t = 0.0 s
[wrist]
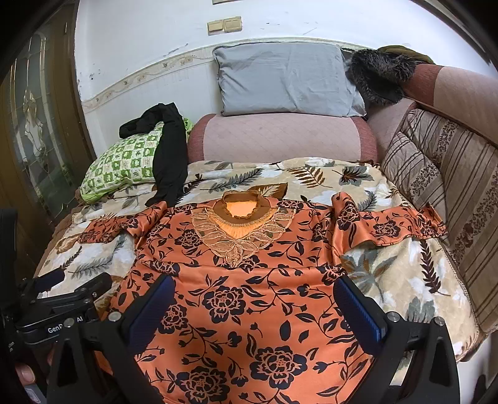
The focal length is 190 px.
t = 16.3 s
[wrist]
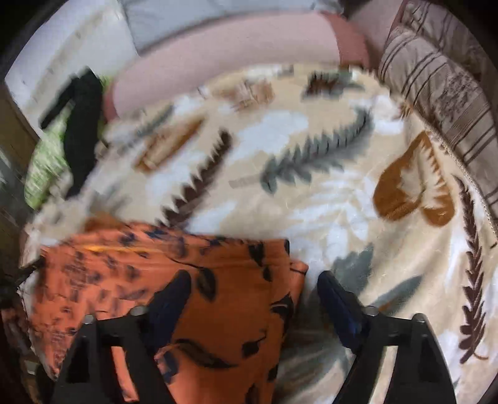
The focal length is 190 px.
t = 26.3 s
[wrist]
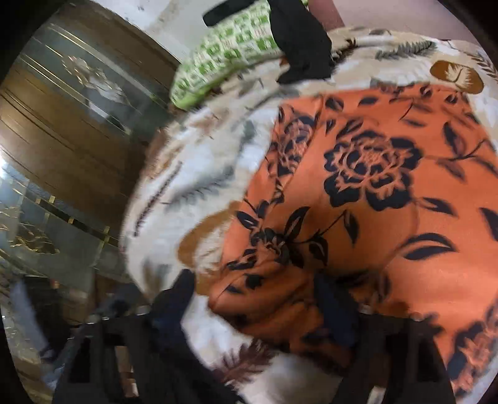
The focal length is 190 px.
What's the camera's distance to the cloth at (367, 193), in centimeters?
Looks like 10.2 cm.
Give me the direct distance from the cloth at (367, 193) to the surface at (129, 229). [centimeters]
Just about 53.0 cm.
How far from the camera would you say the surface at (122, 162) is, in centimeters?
80.4 cm or so.
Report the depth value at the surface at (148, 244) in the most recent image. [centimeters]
It's 33.5 cm away.
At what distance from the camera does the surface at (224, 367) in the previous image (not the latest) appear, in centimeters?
Looks like 9.0 cm.
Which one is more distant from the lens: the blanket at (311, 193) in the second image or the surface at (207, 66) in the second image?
That would be the surface at (207, 66) in the second image.
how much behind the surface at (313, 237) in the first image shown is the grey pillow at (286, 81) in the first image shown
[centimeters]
Around 23.0 cm, I think.
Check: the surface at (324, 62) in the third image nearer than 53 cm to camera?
Yes
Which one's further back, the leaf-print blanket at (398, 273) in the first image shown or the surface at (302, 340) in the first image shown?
The more distant is the leaf-print blanket at (398, 273) in the first image shown.
